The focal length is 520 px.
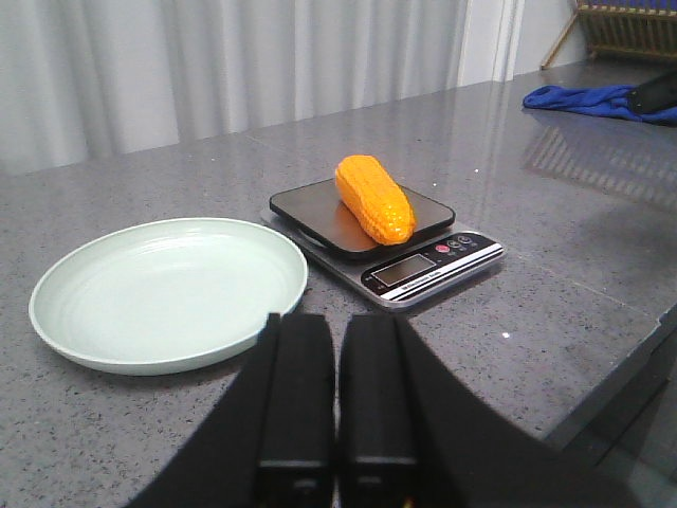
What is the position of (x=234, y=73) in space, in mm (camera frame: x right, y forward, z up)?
(-156, 772, 233)

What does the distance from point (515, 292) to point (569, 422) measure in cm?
12.5

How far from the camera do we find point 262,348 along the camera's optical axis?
9.7cm

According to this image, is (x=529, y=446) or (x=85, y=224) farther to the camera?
(x=85, y=224)

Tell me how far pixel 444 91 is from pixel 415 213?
0.692 m

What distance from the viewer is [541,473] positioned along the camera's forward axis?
0.207 ft

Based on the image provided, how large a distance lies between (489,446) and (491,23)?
3.882 ft

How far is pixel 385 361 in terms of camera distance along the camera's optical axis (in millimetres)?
98

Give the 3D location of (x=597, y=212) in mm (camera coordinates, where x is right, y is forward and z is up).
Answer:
(279, 566, 20)

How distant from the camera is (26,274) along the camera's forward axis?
45.0 cm

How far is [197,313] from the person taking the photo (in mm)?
392

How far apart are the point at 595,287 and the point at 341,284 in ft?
0.690

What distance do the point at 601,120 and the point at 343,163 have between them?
0.616 metres

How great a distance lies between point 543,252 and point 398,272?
0.516ft

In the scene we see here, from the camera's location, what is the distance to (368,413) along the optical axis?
8.5cm

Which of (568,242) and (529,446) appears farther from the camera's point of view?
(568,242)

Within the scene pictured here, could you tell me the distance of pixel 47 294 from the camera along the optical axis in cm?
38.3

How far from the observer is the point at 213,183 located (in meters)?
0.641

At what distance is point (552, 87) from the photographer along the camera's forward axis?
38.70 inches

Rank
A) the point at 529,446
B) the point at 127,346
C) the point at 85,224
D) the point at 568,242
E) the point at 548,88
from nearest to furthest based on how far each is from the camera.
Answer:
the point at 529,446 < the point at 127,346 < the point at 568,242 < the point at 85,224 < the point at 548,88

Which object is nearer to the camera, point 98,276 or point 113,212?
point 98,276

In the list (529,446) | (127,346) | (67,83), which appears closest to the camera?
(529,446)

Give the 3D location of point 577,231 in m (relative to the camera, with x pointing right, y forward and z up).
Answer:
(0.238, 0.524, -0.001)
